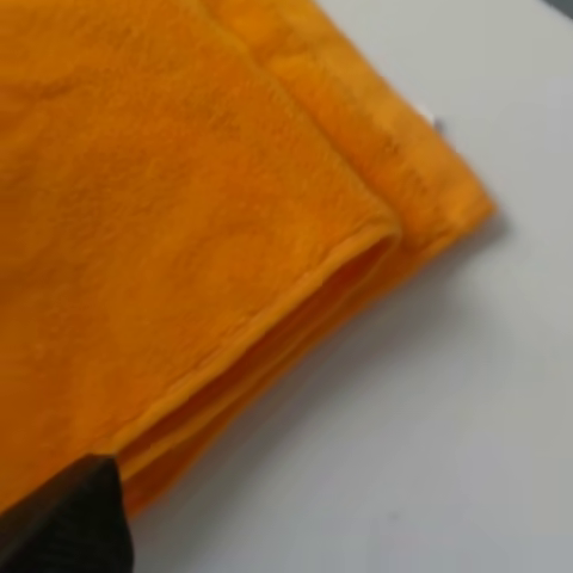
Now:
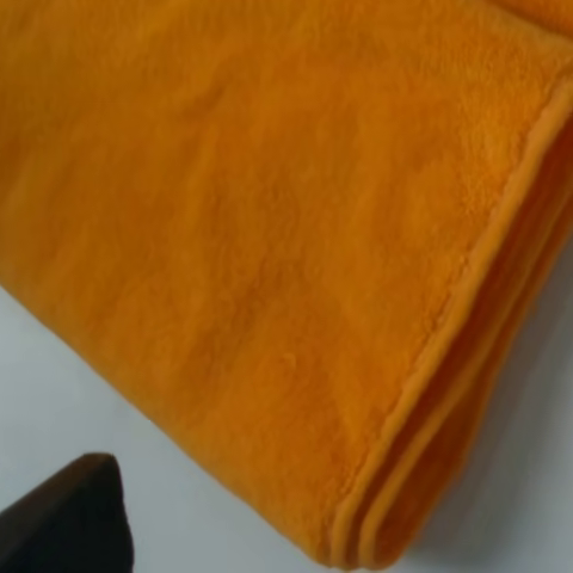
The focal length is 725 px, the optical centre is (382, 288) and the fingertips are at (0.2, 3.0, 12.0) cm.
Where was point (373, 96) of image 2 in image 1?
[213, 163]
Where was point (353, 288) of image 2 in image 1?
[132, 308]
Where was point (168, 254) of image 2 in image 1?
out of view
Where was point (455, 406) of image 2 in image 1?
[182, 440]
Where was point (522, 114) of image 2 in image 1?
[331, 233]
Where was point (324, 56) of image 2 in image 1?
[182, 111]
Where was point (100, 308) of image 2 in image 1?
out of view
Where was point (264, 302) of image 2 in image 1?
[27, 288]
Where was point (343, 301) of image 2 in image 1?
[113, 316]
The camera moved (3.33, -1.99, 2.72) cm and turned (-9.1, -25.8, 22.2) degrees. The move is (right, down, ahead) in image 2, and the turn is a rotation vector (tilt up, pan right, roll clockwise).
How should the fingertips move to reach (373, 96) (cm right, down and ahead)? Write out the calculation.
Match in image 1: (213, 163)
Lens distortion: small
Without the rotation = (213, 163) rotated by (9.1, 25.8, -22.2) degrees = (478, 56)
Shift in x = 478 - 373 = 105 px
Pixels from centre = 478 - 382 = 96 px
Depth = (focal length * move right - pixels from centre * move ahead) / shift = (725 * 3.33 - 96 * 2.72) / 105 = (2414.25 - 261.12) / 105 = 2153.13 / 105 = 20.5 cm
Right of the camera = (x - centre x) * depth / focal length = (373 - 382) * 20.5 / 725 = -0.3 cm
Down from the camera = (y - centre y) * depth / focal length = (96 - 288) * 20.5 / 725 = -5.4 cm
Offset = (right, down, depth) - fingertips = (-0.3, -5.4, 20.5) - (0.2, 3.0, 12.0) = (-0.5, -8.4, 8.5) cm
Between the fingers? no
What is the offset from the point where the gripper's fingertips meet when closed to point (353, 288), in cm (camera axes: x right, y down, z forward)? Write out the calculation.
Match in image 1: (132, 308)
Lens distortion: small
Without the rotation = (132, 308) rotated by (9.1, 25.8, -22.2) degrees = (464, 222)
Shift in x = 464 - 353 = 111 px
Pixels from centre = 464 - 382 = 82 px
Depth = (focal length * move right - pixels from centre * move ahead) / shift = (725 * 3.33 - 82 * 2.72) / 111 = (2414.25 - 223.04) / 111 = 2191.21 / 111 = 19.7 cm
Right of the camera = (x - centre x) * depth / focal length = (353 - 382) * 19.7 / 725 = -0.8 cm
Down from the camera = (y - centre y) * depth / focal length = (288 - 288) * 19.7 / 725 = 0.0 cm
Offset = (right, down, depth) - fingertips = (-0.8, 0.0, 19.7) - (0.2, 3.0, 12.0) = (-1.0, -3.0, 7.7) cm
Between the fingers? no
